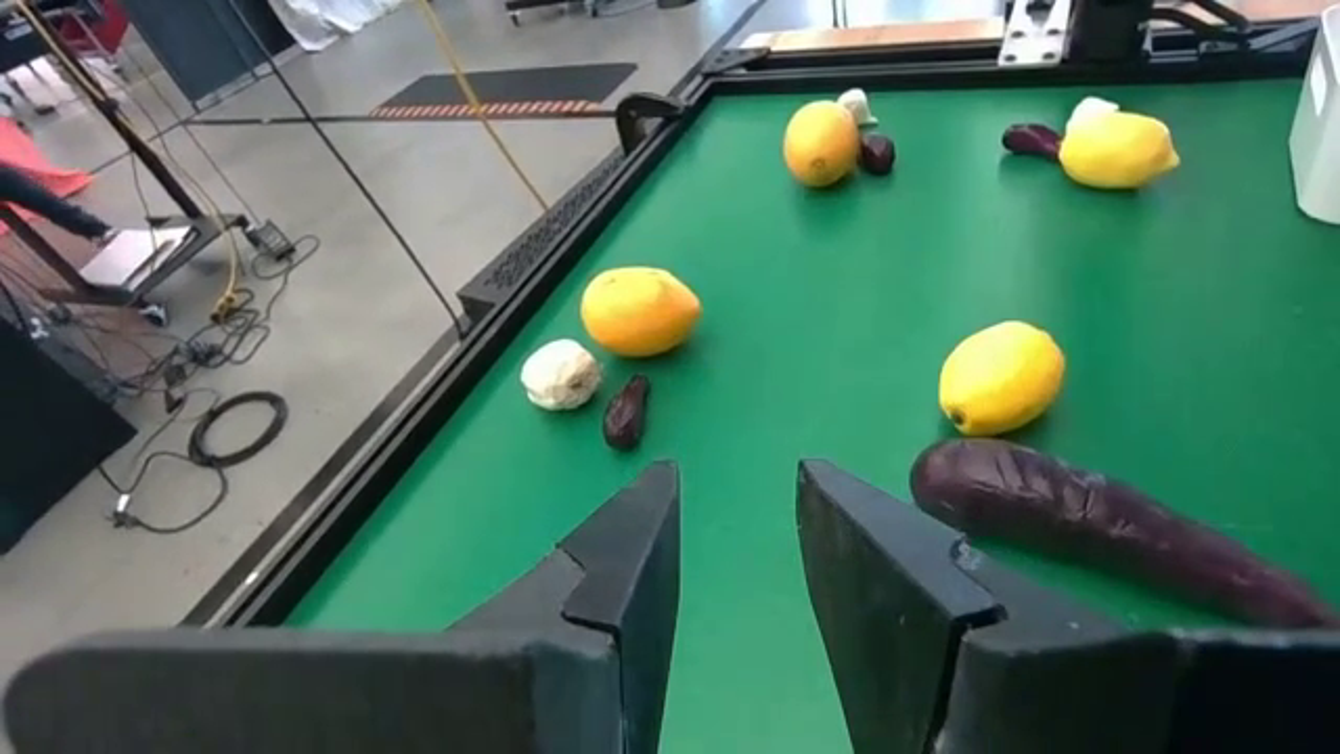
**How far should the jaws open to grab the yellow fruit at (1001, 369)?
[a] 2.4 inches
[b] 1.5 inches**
[a]

